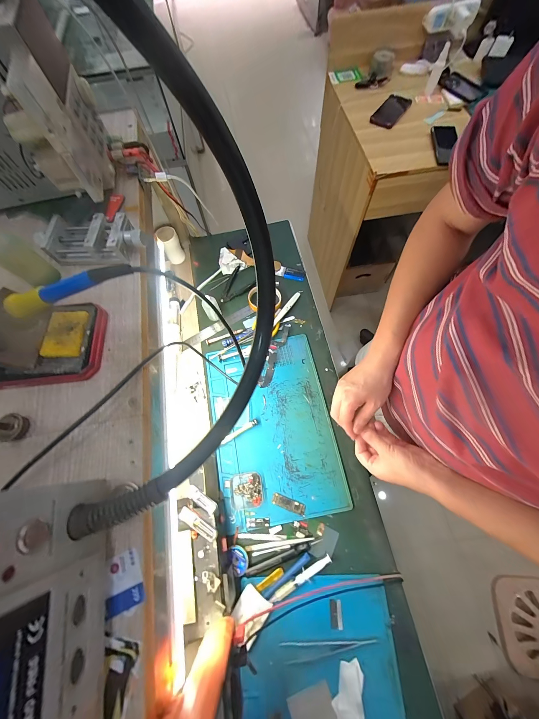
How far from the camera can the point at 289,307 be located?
622 millimetres

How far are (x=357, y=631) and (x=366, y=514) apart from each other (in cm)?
16.9

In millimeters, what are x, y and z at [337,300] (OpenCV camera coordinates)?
(411, -358, 1509)

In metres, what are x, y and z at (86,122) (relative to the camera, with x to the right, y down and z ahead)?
(-0.241, -0.311, 0.328)

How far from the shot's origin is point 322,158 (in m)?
1.059

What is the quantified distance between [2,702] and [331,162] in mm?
1408

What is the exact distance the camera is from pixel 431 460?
35.6 centimetres

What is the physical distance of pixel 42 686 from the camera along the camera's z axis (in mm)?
135

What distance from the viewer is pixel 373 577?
0.433 m

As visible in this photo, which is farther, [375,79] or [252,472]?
[375,79]

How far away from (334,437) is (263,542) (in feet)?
0.776

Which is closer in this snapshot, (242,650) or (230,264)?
(242,650)

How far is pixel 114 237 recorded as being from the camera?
12.40 inches

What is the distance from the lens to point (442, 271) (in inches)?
14.04

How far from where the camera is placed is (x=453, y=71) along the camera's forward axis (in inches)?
34.54

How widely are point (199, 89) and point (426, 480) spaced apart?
1.475 feet

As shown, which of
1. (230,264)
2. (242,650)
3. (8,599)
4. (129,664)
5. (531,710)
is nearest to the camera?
(8,599)

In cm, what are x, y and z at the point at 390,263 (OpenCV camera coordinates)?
(64.7, -51.4, 133.8)

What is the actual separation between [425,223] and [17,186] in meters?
0.572

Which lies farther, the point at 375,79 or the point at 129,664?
the point at 375,79

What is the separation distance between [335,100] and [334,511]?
1.276 m

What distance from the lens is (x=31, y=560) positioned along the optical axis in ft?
0.485

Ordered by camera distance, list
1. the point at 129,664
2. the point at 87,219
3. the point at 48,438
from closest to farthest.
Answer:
the point at 129,664
the point at 48,438
the point at 87,219
